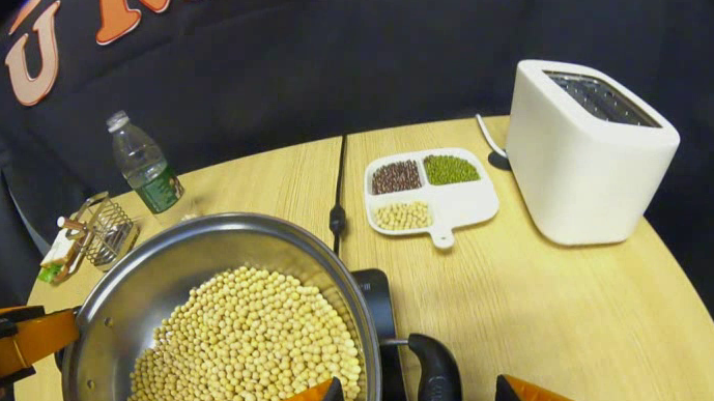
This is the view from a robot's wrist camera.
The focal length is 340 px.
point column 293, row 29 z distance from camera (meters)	0.422
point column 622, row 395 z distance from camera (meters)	0.149
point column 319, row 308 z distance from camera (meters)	0.207
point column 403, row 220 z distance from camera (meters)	0.338
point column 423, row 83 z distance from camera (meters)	0.511
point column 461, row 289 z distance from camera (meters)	0.273
